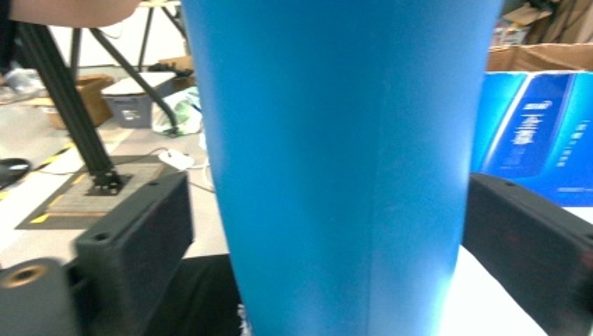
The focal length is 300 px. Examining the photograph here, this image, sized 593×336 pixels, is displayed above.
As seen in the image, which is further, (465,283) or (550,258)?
(465,283)

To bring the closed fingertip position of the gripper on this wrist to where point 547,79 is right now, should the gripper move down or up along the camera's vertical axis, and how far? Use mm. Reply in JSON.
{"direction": "up", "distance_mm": 90}

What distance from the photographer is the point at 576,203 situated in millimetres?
354

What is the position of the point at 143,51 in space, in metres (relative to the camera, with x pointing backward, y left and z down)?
(-3.381, 1.703, -1.317)

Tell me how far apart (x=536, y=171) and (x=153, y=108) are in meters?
2.802

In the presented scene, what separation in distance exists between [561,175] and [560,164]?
17 mm

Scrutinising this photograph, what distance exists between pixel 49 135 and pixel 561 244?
332.2cm

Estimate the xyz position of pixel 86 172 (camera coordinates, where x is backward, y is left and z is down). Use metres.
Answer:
(-1.987, 1.380, 0.028)

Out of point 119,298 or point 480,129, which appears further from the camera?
point 480,129

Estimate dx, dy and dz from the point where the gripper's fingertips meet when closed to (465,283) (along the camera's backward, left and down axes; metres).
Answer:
(-0.170, -0.150, 0.099)

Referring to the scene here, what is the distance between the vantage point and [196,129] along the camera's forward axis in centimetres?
251.7

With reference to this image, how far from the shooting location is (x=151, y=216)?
72 mm

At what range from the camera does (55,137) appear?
2539mm

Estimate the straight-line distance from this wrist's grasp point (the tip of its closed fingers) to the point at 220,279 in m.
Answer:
0.363

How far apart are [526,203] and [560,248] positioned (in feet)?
0.043

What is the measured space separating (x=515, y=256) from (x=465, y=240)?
19mm

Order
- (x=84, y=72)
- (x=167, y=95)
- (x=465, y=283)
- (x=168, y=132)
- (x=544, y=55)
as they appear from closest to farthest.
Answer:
(x=465, y=283) < (x=544, y=55) < (x=168, y=132) < (x=167, y=95) < (x=84, y=72)

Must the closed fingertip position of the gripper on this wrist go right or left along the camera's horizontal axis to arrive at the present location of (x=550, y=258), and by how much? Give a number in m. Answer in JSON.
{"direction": "right", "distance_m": 0.047}

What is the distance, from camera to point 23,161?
218.2cm

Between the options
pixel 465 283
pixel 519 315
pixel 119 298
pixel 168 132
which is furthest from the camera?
pixel 168 132

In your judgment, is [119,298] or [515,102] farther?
[515,102]

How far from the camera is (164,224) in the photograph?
78 mm

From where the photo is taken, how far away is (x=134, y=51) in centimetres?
350.2

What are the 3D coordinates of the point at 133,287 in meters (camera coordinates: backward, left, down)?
(-0.064, 0.034, 0.025)

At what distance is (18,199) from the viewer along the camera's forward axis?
177.7 cm

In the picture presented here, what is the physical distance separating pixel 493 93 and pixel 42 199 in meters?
2.236

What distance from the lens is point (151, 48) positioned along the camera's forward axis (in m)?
3.765
